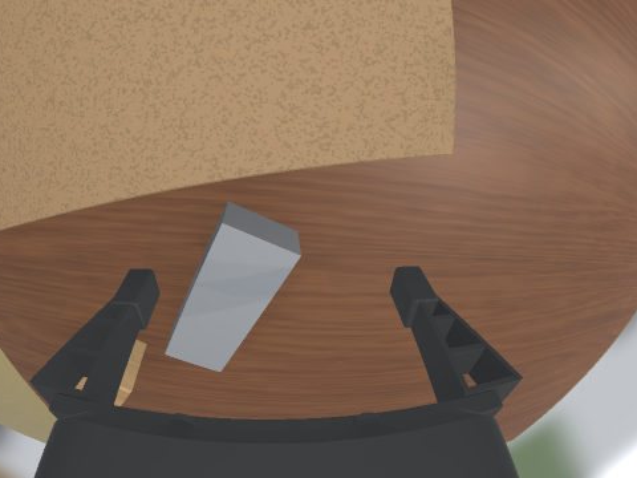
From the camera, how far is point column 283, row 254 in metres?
It's about 0.111 meters away.
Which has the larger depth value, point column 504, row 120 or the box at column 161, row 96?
Point column 504, row 120 is deeper.
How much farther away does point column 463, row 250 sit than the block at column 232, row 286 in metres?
0.029 meters behind.
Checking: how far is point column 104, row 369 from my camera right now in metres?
It's about 0.061 meters away.
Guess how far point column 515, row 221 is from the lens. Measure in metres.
About 0.141 meters from the camera.
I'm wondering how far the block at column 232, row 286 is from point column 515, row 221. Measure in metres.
It's about 0.141 meters.
